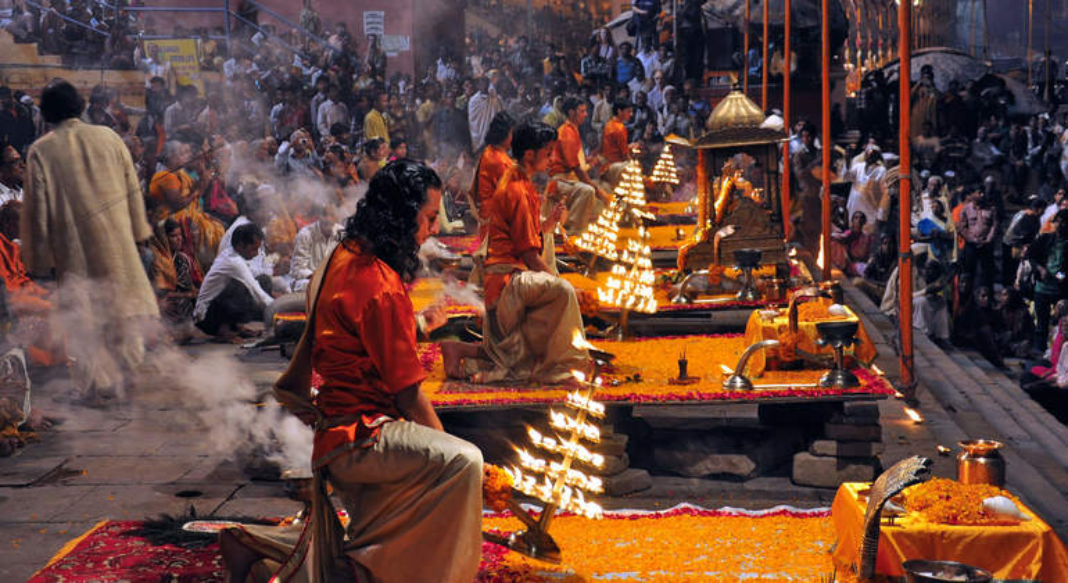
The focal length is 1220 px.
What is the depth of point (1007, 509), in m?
5.06
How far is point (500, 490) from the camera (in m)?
5.24
